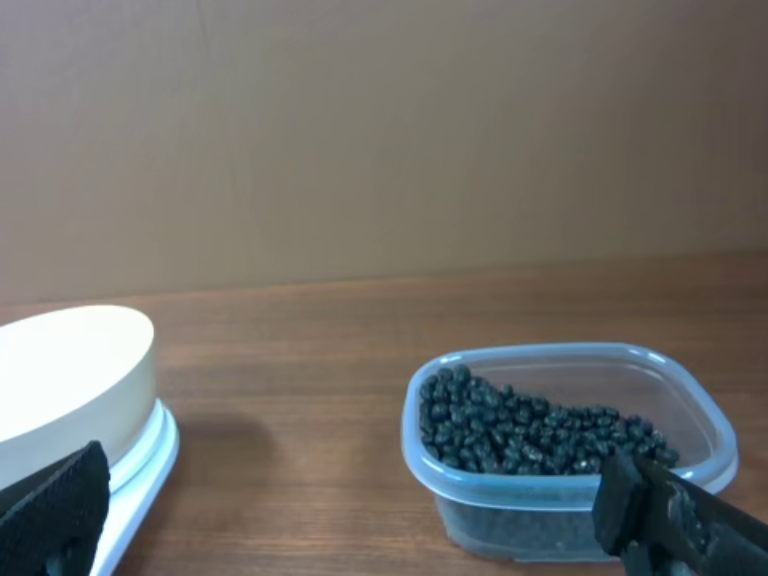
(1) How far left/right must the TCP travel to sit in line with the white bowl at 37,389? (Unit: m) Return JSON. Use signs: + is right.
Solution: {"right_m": -0.253}
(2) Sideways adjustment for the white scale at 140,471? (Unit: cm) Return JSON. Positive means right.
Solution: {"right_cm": -14.8}
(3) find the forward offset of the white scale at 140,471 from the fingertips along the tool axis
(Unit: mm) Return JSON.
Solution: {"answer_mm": 187}
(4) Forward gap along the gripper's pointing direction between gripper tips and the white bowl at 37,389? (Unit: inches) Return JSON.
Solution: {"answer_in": 10.1}
